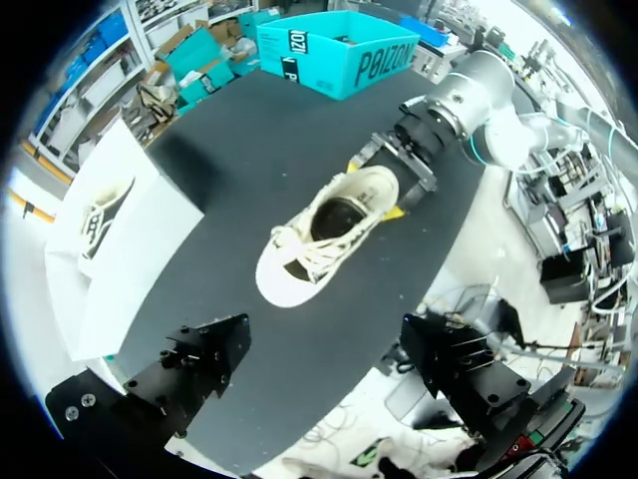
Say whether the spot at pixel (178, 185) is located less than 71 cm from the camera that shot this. yes
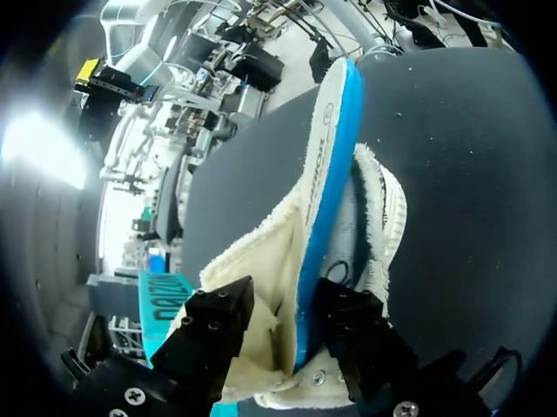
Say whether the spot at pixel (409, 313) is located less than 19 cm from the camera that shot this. yes
